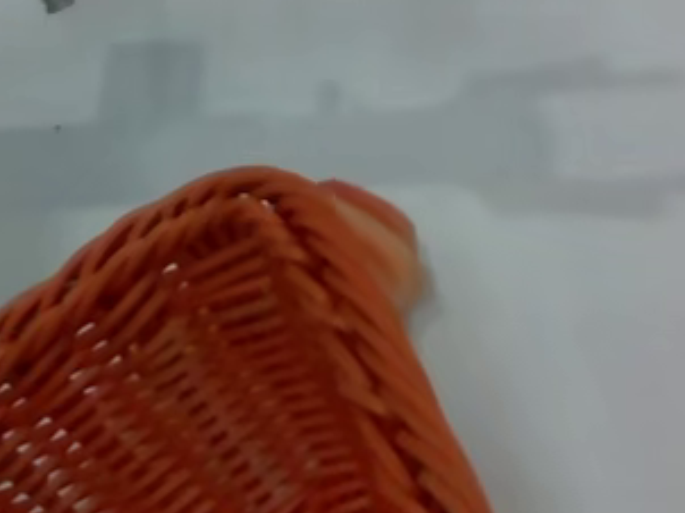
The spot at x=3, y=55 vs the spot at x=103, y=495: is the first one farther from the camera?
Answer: Yes
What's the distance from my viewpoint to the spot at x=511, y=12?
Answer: From where the picture was taken, the spot at x=511, y=12 is about 25.3 inches away.
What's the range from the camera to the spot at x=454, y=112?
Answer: The distance from the camera to the spot at x=454, y=112 is 23.1 inches.
